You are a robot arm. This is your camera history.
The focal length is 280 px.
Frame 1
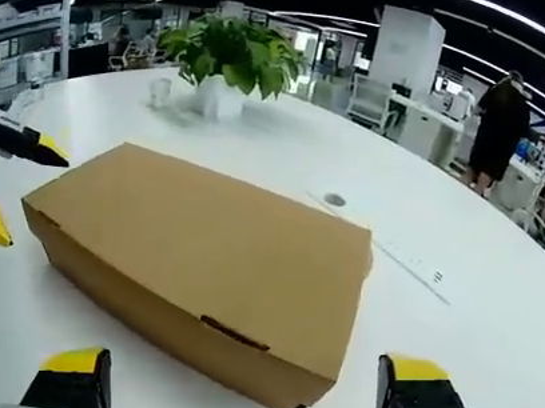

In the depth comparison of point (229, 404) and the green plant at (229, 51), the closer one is point (229, 404).
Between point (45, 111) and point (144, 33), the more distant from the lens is point (144, 33).
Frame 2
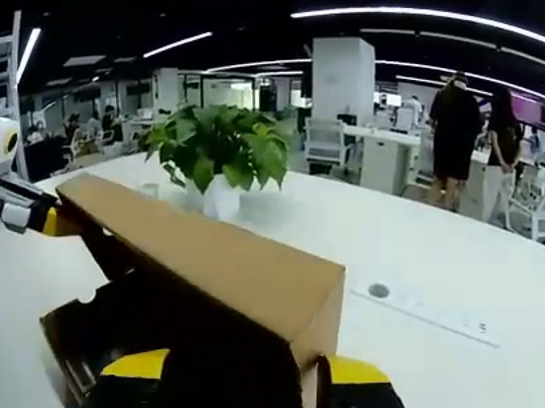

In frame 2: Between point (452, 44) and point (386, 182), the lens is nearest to point (386, 182).
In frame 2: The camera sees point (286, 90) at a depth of 5793 mm.
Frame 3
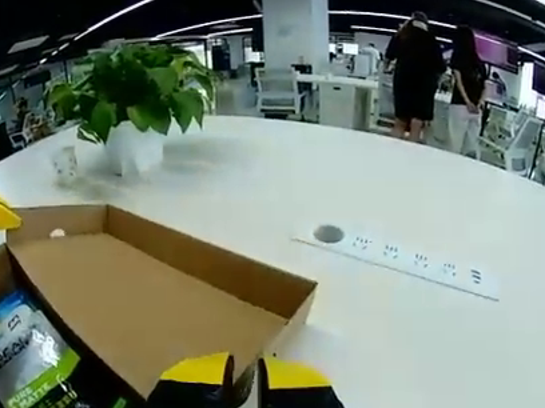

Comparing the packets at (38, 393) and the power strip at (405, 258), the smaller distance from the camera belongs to the packets.
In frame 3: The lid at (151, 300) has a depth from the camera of 210 mm.
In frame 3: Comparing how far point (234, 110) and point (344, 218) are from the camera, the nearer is point (344, 218).
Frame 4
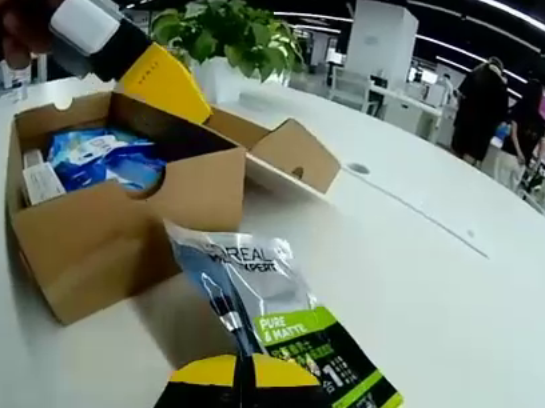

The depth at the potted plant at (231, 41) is 587 mm.
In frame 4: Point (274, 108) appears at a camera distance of 749 mm.
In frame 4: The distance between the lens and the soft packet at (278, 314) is 133 mm.
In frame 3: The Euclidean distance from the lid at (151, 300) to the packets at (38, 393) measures 125 mm.
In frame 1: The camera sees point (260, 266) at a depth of 186 mm.
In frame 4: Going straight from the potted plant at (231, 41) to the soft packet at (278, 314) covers 643 mm.
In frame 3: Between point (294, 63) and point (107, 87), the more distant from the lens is point (294, 63).
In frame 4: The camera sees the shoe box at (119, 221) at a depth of 139 mm.
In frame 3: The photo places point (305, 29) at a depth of 4575 mm.
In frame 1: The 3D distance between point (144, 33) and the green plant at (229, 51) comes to 6584 mm.
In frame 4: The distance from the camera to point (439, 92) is 4406 mm.
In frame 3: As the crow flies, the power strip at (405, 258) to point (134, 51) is 577 mm.
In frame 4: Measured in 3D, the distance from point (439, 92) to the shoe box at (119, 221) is 5790 mm.
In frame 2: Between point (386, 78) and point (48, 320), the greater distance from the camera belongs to point (386, 78).
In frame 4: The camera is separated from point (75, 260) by 125 mm.
